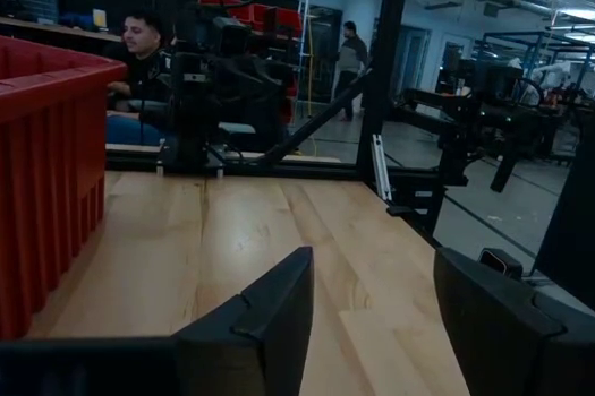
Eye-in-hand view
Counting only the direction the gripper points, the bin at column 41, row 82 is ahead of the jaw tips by 164 mm.
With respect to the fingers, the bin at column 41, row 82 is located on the left.
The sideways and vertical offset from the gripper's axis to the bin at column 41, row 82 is 216 mm left and 50 mm up.
